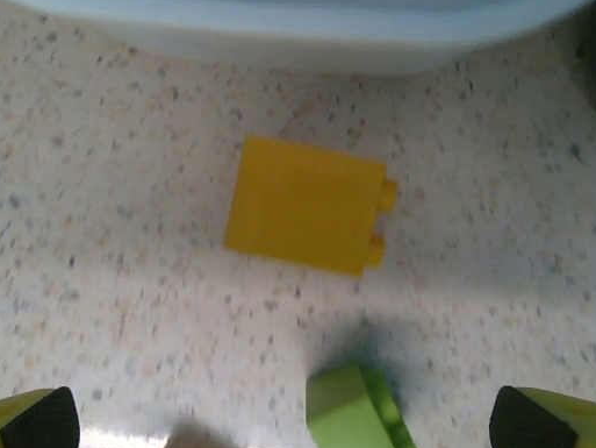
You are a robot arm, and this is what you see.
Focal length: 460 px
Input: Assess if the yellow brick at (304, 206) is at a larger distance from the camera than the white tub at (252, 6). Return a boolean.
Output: true
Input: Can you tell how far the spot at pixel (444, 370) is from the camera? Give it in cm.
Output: Looks like 15.3 cm.
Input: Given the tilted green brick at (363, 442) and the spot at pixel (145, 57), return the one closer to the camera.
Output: Going with the tilted green brick at (363, 442).
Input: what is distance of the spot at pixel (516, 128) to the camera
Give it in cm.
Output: About 15.0 cm.
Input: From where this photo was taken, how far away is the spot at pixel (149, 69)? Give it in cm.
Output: About 15.3 cm.
